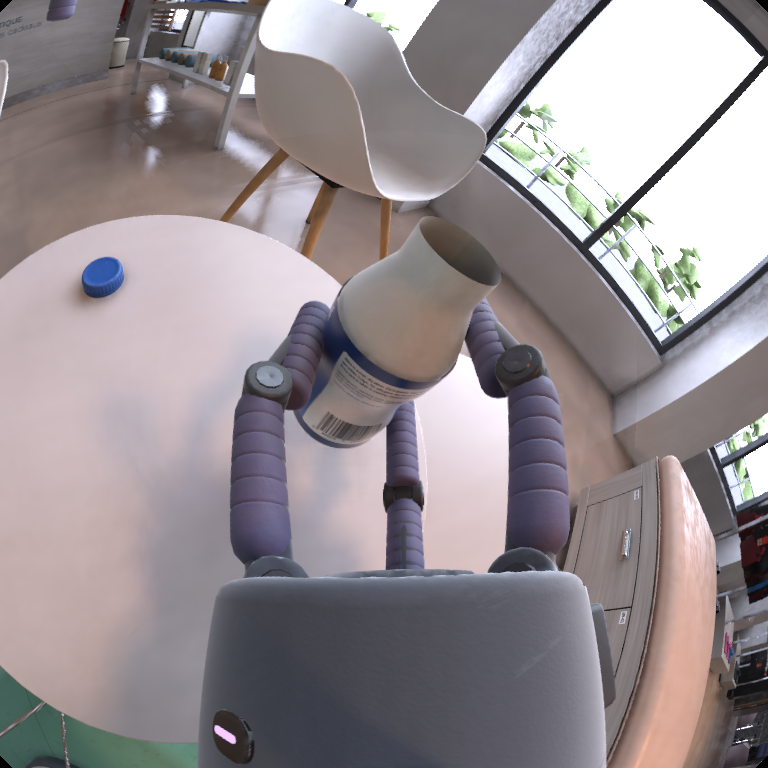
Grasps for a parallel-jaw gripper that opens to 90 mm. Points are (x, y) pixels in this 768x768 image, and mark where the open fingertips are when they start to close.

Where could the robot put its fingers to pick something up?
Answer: [[69, 293], [137, 268]]

